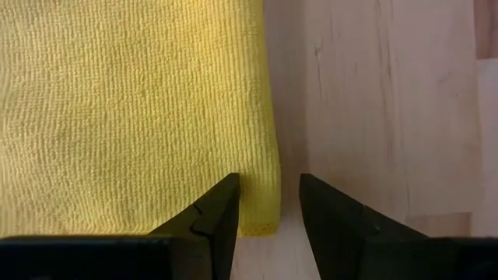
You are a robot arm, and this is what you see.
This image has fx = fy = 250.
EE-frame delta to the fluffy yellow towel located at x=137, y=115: 6.0 centimeters left, 2.9 centimeters up, 1.2 centimeters forward
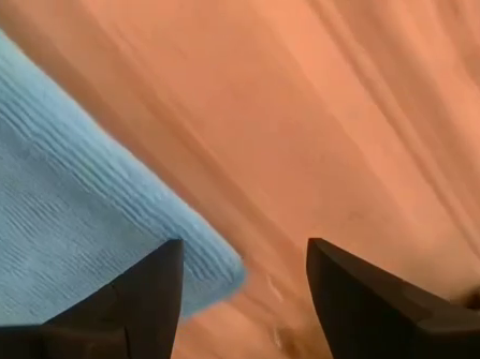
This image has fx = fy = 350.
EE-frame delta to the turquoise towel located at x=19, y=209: 7.8 centimeters left, 0.8 centimeters up, 1.6 centimeters forward
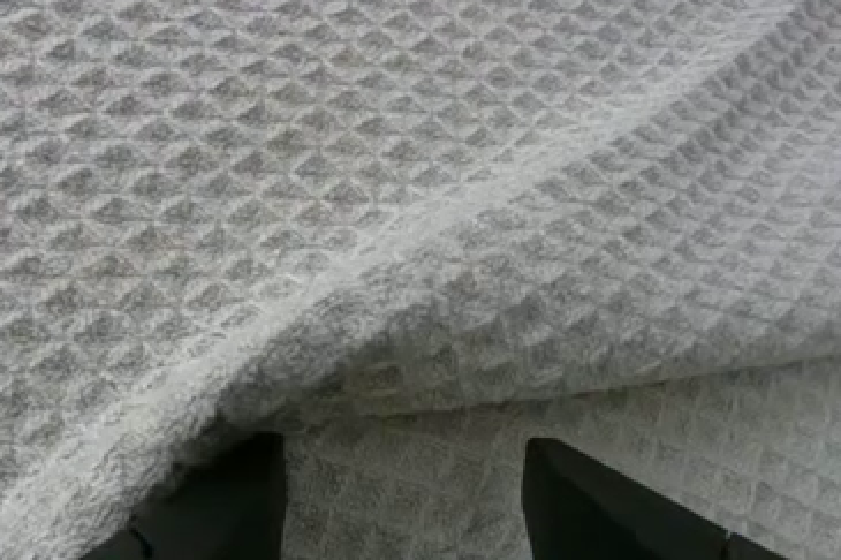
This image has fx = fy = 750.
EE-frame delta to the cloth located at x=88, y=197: 4.9 centimeters left, 3.8 centimeters up, 1.7 centimeters forward
